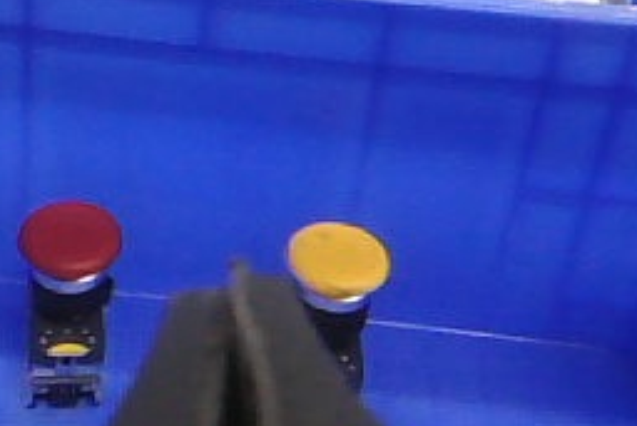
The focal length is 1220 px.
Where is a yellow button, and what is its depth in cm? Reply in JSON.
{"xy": [334, 257], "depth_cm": 43.7}
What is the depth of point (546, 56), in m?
0.450
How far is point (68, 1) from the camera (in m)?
0.452
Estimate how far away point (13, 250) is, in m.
0.508
